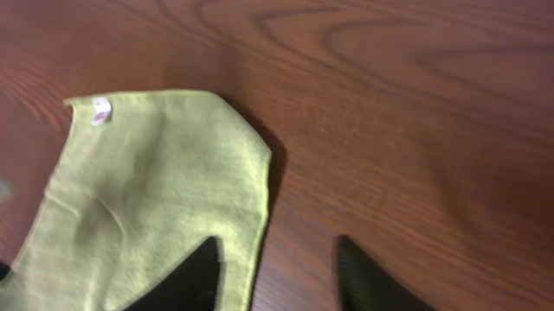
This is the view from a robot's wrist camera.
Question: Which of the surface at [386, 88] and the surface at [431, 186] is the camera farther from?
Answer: Of the surface at [386, 88] and the surface at [431, 186], the one sitting further away is the surface at [386, 88].

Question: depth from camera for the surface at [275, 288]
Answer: The depth of the surface at [275, 288] is 245 mm.

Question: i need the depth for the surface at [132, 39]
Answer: The camera is separated from the surface at [132, 39] by 418 mm.

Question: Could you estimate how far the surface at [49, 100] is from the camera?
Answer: The surface at [49, 100] is at a depth of 429 mm.

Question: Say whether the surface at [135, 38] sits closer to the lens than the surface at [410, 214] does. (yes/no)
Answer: No.

